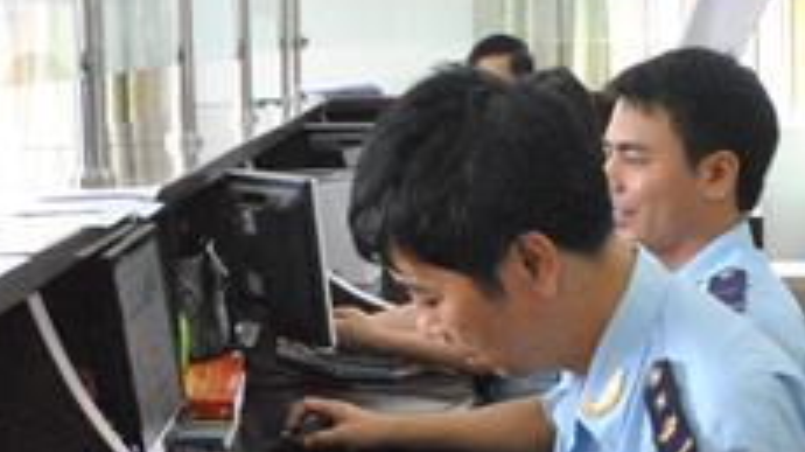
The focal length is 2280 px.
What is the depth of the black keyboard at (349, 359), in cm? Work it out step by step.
Opposite edges: (273, 352), (425, 374)
Physical span ~ 25.2 cm
Span in the image = sqrt((425 - 273)**2 + (374 - 352)**2) = 154 px
Depth = focal length * physical span / span in the image = 2280 * 25.2 / 154 = 373.1 cm
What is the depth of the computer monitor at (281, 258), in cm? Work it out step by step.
Opposite edges: (260, 170), (290, 341)
Physical span ~ 28.0 cm
Span in the image = sqrt((290 - 260)**2 + (341 - 170)**2) = 174 px
Depth = focal length * physical span / span in the image = 2280 * 28.0 / 174 = 366.9 cm
